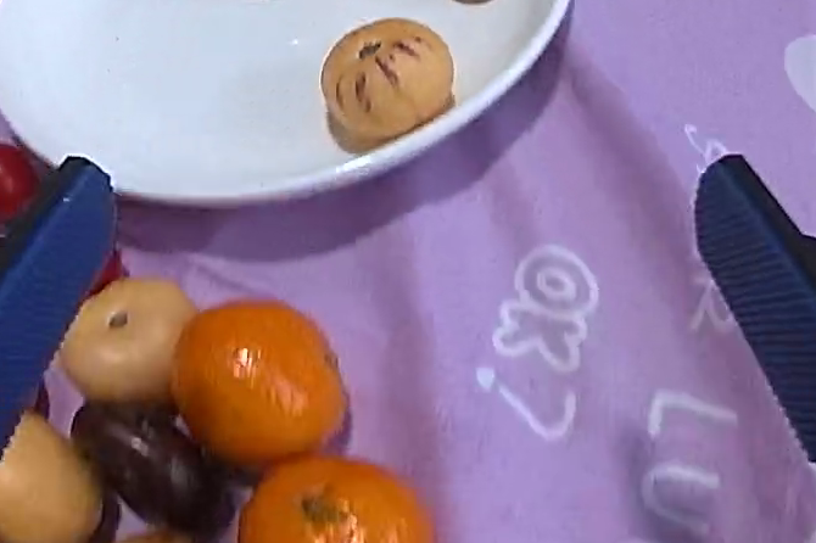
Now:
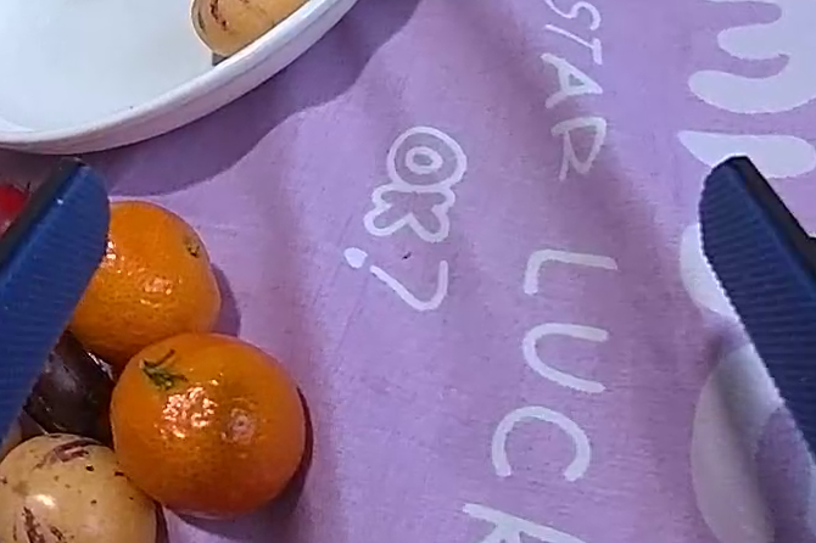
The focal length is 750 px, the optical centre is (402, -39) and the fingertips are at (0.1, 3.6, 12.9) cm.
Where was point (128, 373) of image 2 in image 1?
[271, 496]
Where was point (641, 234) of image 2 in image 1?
[763, 394]
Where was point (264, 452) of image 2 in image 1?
out of view
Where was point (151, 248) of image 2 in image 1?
[289, 358]
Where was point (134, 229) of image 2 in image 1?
[269, 333]
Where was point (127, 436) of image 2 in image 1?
out of view
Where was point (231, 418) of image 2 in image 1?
out of view
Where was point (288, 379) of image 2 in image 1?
[427, 506]
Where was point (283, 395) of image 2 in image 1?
[421, 522]
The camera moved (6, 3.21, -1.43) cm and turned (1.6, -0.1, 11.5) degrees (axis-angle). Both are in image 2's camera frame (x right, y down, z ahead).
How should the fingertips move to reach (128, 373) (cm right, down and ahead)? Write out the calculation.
In image 1: (271, 496)
Lens distortion: too large to triangulate
Estimated depth ≈ 14.8 cm
Right of the camera ≈ -6.4 cm
Down from the camera ≈ 9.7 cm
From the fingertips = (right, down, depth) − fingertips = (-6.4, 9.7, 14.8) − (0.1, 3.6, 12.9) = (-6.5, 6.1, 1.9) cm
Would closing now pinch that exact spot? no
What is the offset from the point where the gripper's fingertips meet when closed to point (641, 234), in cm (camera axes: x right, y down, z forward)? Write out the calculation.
In image 1: (763, 394)
Lens distortion: too large to triangulate
Estimated depth ≈ 16.8 cm
Right of the camera ≈ 5.8 cm
Down from the camera ≈ 6.7 cm
From the fingertips = (right, down, depth) − fingertips = (5.8, 6.7, 16.8) − (0.1, 3.6, 12.9) = (5.7, 3.1, 3.9) cm
Would closing now pinch that exact spot? no
